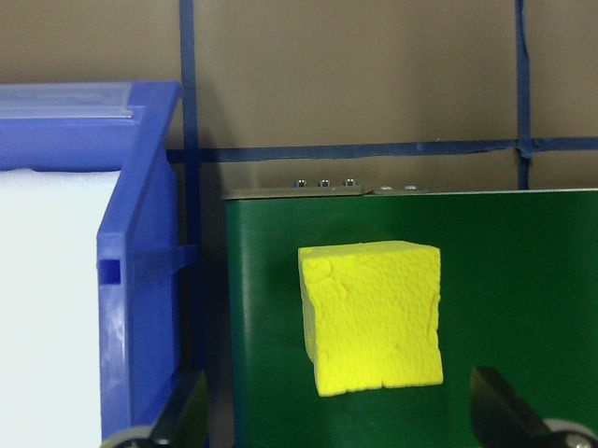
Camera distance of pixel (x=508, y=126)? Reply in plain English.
Pixel (x=508, y=126) is at a depth of 314 mm.
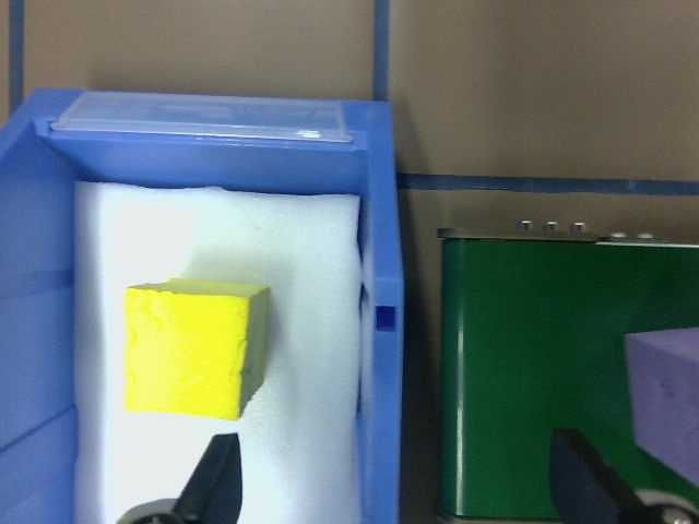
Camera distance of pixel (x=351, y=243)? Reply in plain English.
Pixel (x=351, y=243) is at a depth of 265 mm.
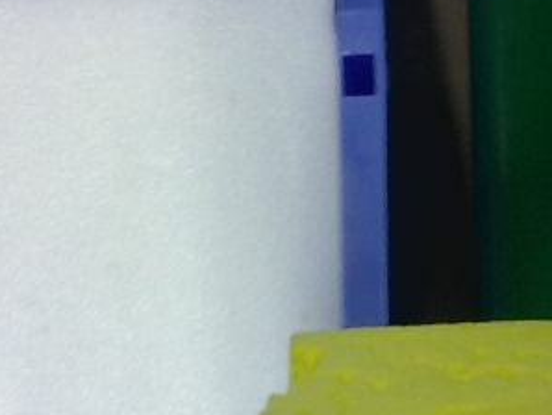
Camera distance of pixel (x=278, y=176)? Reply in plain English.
Pixel (x=278, y=176) is at a depth of 326 mm.
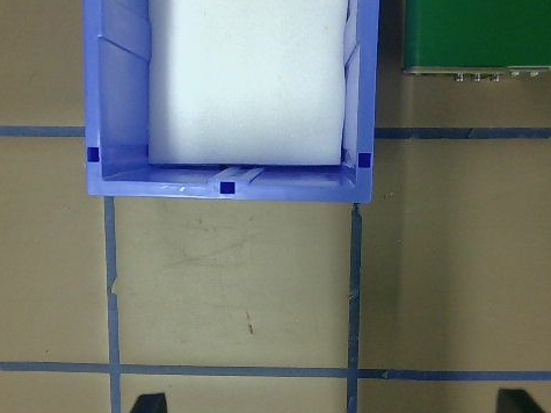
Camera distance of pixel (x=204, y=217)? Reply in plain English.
Pixel (x=204, y=217) is at a depth of 594 mm.
